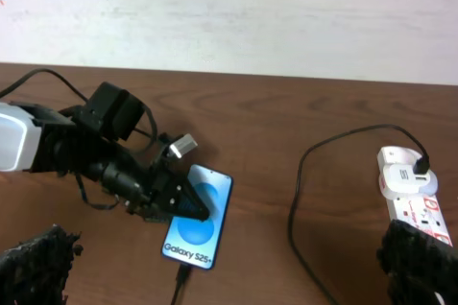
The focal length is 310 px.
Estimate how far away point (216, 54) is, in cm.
68.4
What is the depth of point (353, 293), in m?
0.396
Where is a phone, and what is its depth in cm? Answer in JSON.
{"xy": [190, 244], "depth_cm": 45.0}
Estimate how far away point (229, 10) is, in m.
0.605
